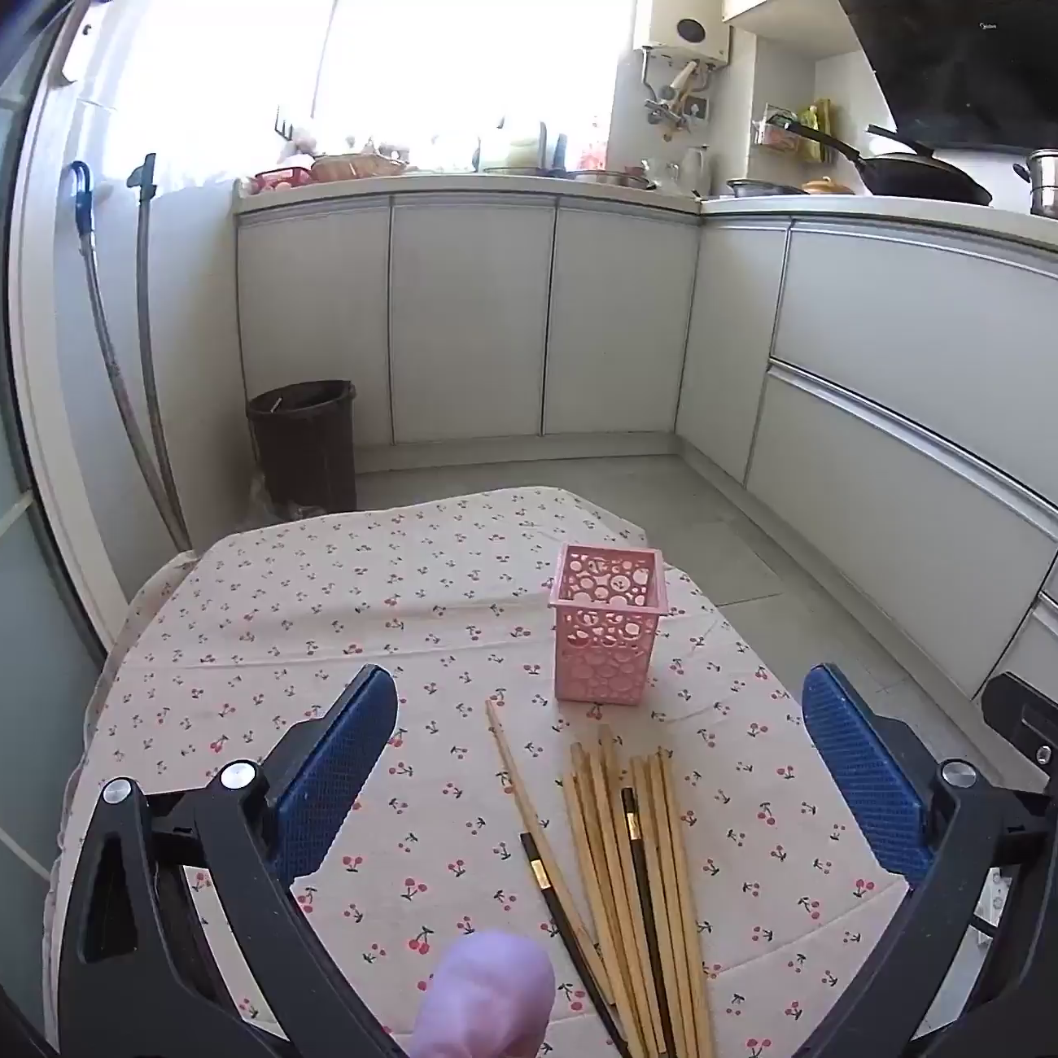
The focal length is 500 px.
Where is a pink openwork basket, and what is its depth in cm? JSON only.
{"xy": [609, 655], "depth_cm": 34.7}
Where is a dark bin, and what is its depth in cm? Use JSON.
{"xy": [301, 424], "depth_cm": 85.5}
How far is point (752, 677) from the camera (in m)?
0.408
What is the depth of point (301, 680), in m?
0.348
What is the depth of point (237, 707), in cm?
30.8
